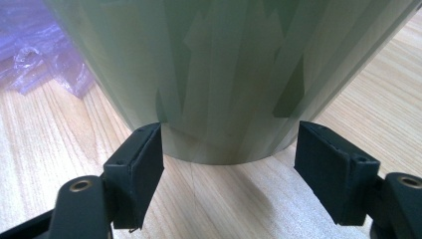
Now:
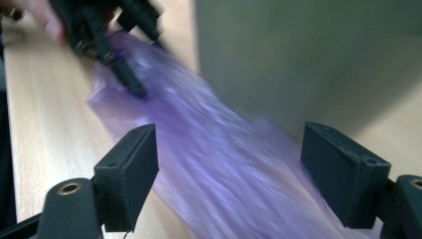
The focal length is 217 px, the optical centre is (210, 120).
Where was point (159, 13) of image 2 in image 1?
out of view
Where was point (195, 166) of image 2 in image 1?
hidden
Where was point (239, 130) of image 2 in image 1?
hidden
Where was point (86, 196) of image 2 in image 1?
on the gripper
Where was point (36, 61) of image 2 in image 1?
out of view
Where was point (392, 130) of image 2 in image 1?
[391, 106]
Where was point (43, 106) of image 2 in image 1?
out of view
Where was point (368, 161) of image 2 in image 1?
on the gripper
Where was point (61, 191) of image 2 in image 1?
on the gripper
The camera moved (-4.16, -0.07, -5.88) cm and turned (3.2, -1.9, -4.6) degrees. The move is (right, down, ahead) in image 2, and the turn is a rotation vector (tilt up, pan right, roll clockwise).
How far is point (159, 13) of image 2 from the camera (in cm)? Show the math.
Same point in image 1: out of view, so can't triangulate
Depth ≈ 23.4 cm
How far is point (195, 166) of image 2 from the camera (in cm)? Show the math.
Same point in image 1: hidden, so can't triangulate
Depth ≈ 18.0 cm
